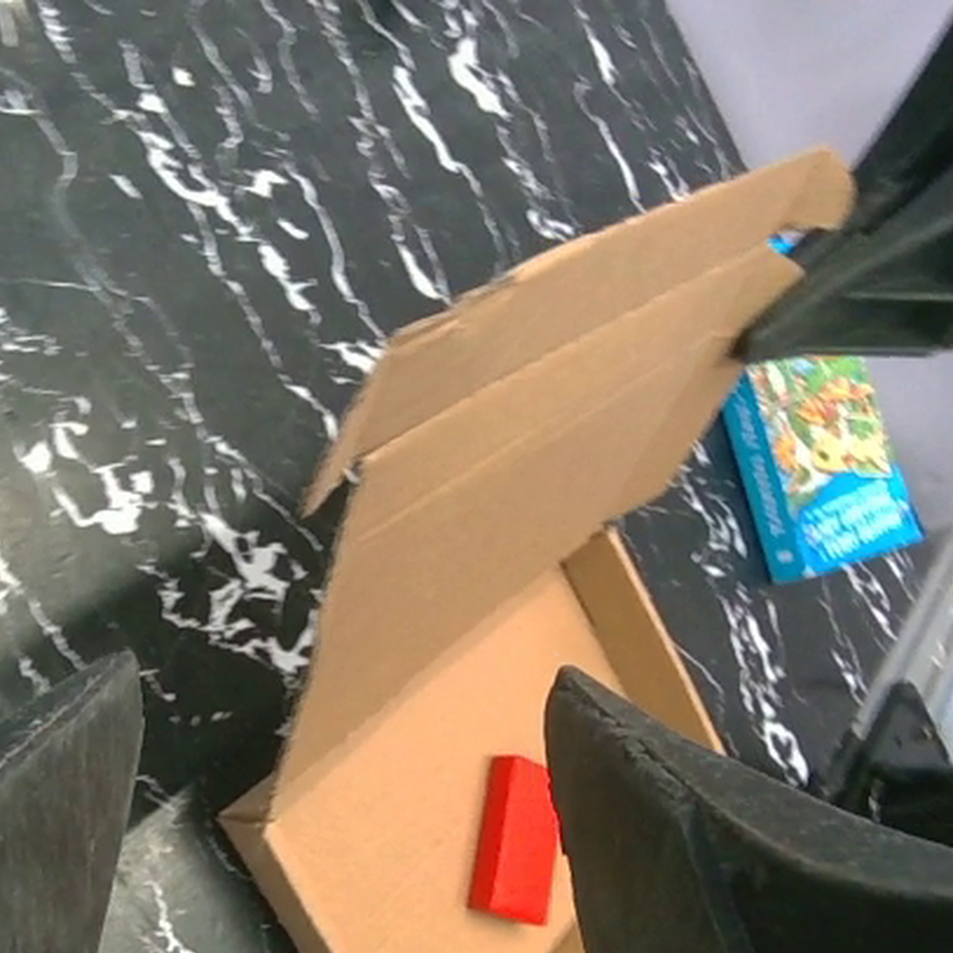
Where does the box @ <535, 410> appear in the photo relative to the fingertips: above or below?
above
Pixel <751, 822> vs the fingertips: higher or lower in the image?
lower
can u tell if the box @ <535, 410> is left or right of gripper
right
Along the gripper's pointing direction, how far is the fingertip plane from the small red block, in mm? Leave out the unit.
65
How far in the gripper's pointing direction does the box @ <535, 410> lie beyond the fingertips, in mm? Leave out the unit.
98
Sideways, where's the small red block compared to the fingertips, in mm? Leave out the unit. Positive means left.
-65
